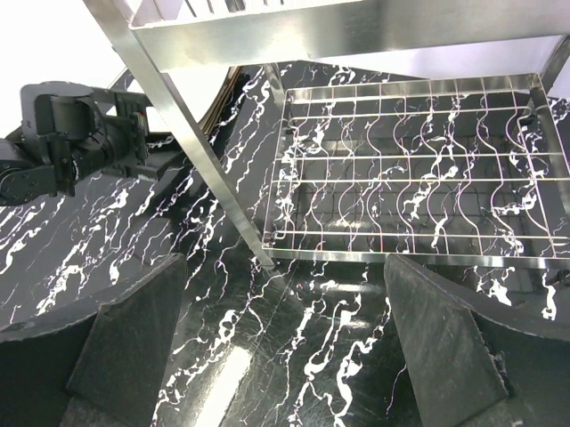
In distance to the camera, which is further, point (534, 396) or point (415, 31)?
point (415, 31)

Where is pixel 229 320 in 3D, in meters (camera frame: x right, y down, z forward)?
(-0.081, 0.142, 0.479)

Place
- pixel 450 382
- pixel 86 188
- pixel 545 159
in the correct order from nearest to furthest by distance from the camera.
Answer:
pixel 450 382 → pixel 545 159 → pixel 86 188

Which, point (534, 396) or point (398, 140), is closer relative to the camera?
point (534, 396)

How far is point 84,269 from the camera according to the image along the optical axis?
1.858ft

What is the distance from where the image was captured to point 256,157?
1.996 ft

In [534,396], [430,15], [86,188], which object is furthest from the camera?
[86,188]

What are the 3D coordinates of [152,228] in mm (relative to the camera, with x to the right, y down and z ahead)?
(-226, 18, 580)

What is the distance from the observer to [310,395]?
415 millimetres

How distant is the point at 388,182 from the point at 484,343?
0.478 m

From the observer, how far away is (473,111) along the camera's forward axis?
565mm

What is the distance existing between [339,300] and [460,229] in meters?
0.192

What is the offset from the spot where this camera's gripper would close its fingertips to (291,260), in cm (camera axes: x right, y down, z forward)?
(0.6, 4.2, 35.4)

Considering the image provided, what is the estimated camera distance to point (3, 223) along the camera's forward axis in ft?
2.146

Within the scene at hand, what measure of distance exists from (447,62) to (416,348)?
59.7 centimetres

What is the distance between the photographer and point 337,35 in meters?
0.177

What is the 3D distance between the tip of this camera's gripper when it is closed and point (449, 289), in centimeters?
6.9

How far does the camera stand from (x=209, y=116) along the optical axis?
2.098 ft

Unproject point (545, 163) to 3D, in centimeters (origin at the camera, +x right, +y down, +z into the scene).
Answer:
(37.0, -7.8, 49.7)

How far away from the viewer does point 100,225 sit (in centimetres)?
60.6

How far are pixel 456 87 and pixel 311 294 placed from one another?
0.391 meters

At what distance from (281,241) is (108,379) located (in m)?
0.437

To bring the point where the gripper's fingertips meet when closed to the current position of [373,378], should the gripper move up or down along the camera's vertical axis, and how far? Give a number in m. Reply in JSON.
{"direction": "down", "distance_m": 0.172}

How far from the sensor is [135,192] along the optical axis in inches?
24.61

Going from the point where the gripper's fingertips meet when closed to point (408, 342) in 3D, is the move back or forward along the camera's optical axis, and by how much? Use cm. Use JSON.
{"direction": "back", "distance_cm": 2.8}

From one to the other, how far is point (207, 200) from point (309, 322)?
0.876 ft

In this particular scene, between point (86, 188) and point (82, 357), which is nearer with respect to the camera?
point (82, 357)
